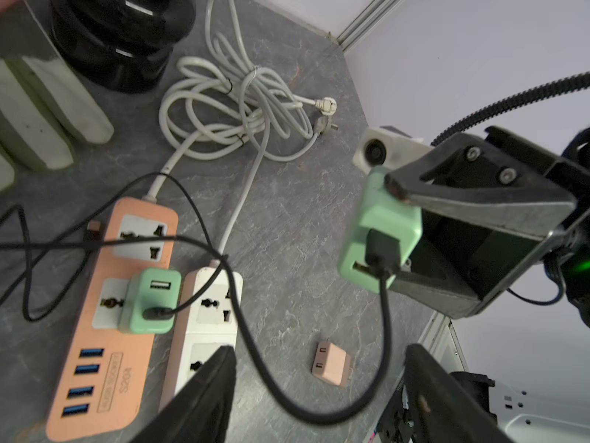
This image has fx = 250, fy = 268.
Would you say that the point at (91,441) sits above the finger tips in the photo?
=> no
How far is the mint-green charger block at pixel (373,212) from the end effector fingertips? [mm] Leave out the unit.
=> 57
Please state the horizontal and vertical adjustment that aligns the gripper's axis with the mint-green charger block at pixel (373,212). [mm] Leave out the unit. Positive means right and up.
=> [22, 47]
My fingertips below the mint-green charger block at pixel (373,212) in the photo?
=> yes
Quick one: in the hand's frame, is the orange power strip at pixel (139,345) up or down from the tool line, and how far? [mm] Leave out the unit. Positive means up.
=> -79
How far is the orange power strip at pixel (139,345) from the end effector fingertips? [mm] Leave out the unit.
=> 170
